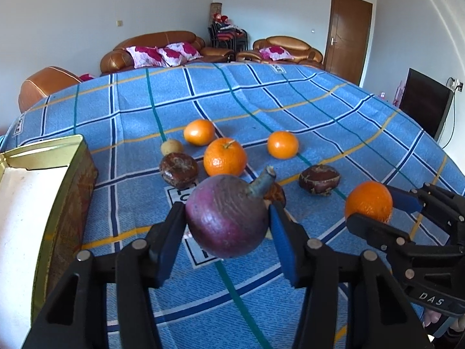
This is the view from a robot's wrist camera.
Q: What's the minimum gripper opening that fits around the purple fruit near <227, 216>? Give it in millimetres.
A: 45 millimetres.
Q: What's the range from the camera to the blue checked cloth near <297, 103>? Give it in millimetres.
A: 385 millimetres.
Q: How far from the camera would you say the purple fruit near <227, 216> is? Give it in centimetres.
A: 10 centimetres.
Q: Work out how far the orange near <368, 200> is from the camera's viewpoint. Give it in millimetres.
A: 119 millimetres.
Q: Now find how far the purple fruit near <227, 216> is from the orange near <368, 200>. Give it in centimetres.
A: 11 centimetres.
